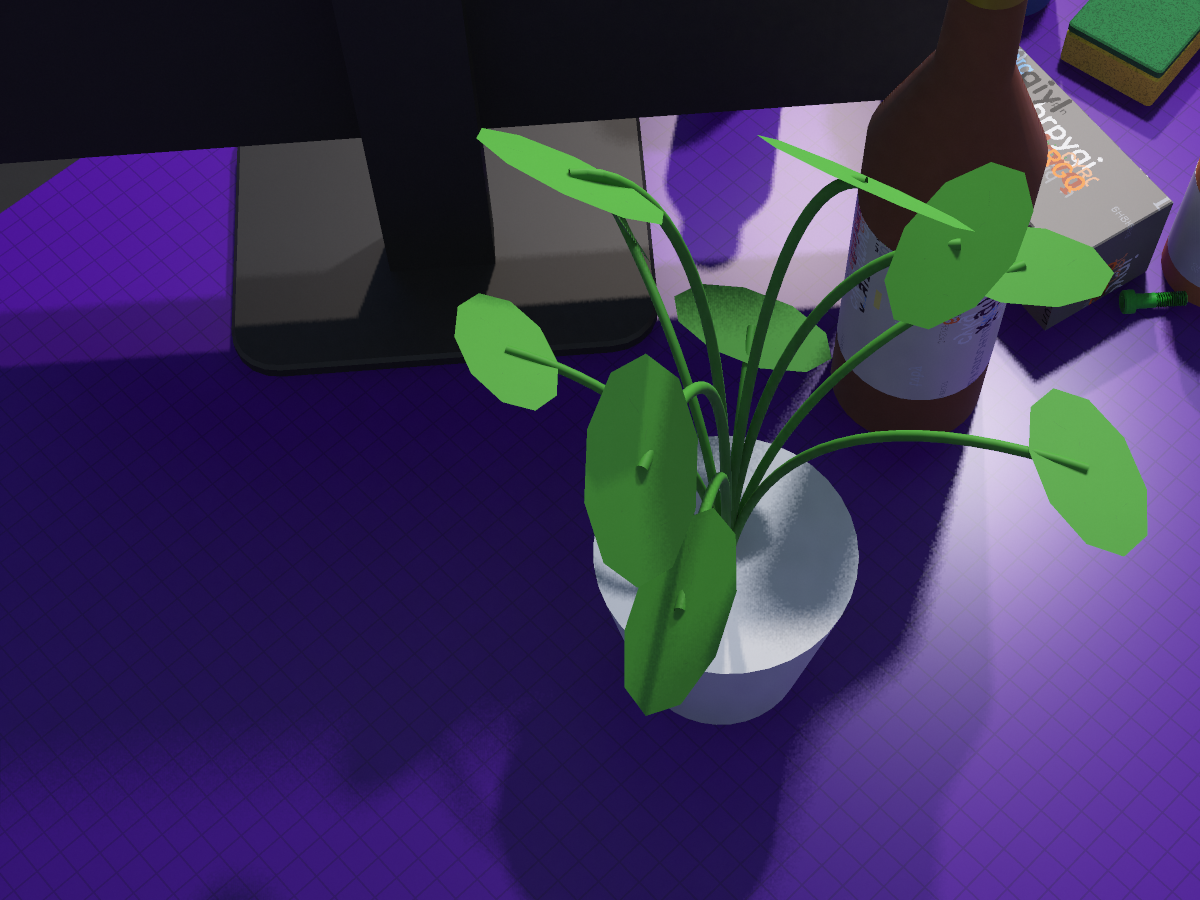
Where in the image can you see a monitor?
(424, 141)

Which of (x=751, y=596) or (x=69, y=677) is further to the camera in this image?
(x=69, y=677)

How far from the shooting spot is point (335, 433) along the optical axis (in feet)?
3.104

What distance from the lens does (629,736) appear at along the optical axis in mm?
863

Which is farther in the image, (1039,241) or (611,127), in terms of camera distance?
(611,127)

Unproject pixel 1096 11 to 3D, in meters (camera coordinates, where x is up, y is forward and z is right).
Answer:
(0.240, 1.029, 0.271)

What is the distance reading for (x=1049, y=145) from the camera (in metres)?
0.947

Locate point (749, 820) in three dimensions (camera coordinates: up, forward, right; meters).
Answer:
(-0.166, 0.842, 0.067)

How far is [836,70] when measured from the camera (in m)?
0.908

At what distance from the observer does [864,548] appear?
90.7cm

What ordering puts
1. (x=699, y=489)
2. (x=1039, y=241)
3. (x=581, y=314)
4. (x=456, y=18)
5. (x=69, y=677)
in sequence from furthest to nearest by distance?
(x=581, y=314), (x=69, y=677), (x=456, y=18), (x=699, y=489), (x=1039, y=241)

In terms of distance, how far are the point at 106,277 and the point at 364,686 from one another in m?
0.278

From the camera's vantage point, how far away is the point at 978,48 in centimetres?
71.8

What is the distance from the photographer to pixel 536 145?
22.66 inches

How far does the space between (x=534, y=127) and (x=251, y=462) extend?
244mm

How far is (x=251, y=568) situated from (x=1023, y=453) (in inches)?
16.45

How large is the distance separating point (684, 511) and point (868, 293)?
316 millimetres

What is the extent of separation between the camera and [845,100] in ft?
3.043
